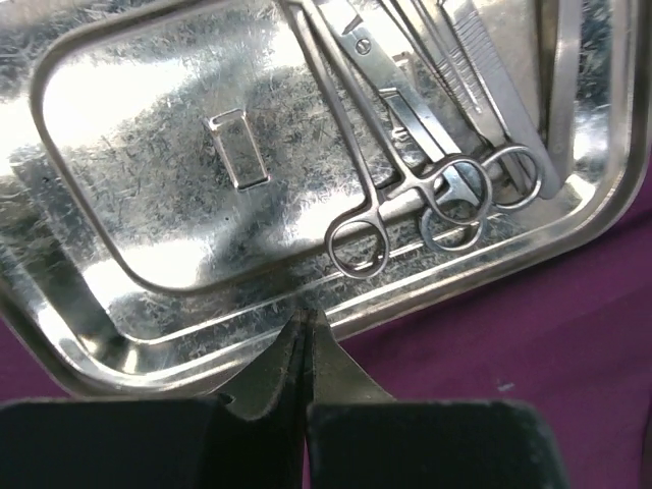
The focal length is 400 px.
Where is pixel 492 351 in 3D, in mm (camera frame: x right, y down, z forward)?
(74, 48, 183)

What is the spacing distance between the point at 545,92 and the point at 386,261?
0.089 metres

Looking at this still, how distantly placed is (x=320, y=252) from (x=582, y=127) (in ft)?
0.383

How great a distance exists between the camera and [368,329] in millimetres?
170

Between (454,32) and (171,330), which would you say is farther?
(171,330)

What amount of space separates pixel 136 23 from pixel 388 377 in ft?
0.520

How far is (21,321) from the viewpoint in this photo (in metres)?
0.139

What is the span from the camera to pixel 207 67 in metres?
0.124

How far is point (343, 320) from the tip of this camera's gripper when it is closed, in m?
0.025

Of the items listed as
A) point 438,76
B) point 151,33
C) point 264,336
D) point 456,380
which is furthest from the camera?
point 456,380

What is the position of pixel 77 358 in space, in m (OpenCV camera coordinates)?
(-0.097, 0.042, 0.150)

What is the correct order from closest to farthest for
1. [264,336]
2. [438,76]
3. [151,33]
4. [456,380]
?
[151,33] → [438,76] → [264,336] → [456,380]

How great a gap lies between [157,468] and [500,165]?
0.159 meters

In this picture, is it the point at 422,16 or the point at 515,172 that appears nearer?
the point at 422,16

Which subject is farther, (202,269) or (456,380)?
(456,380)

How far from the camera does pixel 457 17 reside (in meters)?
0.133

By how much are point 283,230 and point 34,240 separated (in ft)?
0.278

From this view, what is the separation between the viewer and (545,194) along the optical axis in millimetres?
166

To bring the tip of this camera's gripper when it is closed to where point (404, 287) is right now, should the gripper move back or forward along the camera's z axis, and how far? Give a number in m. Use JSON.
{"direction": "forward", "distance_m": 0.022}

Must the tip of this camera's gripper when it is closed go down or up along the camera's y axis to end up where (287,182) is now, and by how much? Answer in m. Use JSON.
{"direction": "up", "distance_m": 0.048}

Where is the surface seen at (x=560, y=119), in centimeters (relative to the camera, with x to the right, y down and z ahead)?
(8.9, -5.0, 15.3)

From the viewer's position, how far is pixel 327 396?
0.073 m

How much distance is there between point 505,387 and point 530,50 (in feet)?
0.528

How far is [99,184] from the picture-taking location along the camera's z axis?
131 millimetres

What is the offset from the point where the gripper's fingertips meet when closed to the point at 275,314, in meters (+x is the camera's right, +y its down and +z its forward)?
(-0.015, 0.003, 0.015)

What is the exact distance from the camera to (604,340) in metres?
0.212

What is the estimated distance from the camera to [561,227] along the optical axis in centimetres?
17.4
